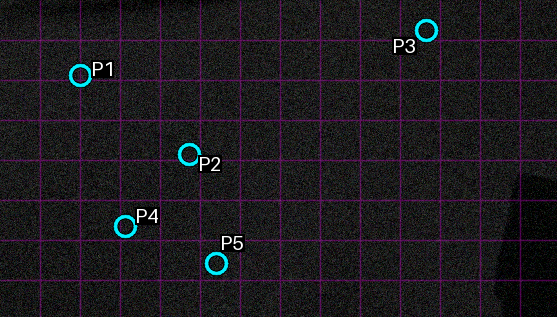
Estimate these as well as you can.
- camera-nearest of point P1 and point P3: point P1
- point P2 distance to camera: 162 millimetres
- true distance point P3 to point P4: 152 millimetres
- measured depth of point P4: 142 millimetres
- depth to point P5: 143 millimetres
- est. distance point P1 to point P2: 47 millimetres
